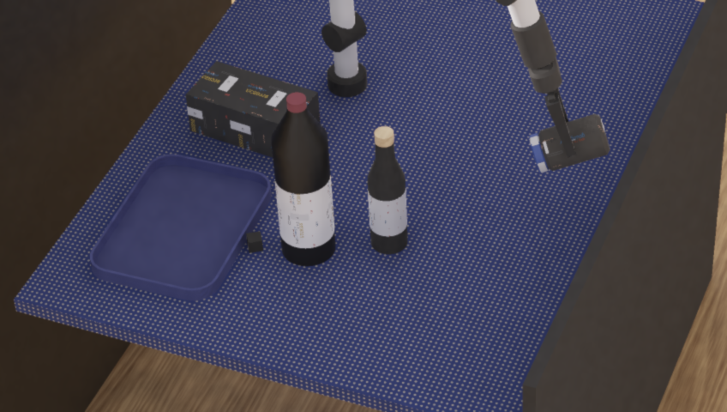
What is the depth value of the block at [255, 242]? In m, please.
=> 3.42 meters
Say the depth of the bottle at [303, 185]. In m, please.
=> 3.29 meters
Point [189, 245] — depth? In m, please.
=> 3.45 meters
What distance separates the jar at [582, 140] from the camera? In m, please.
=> 3.31 meters
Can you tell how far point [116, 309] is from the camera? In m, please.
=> 3.35 meters
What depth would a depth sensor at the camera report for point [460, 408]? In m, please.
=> 3.16 meters
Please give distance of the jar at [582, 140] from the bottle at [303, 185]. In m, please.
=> 0.44 meters
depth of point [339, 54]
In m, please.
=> 3.67 meters
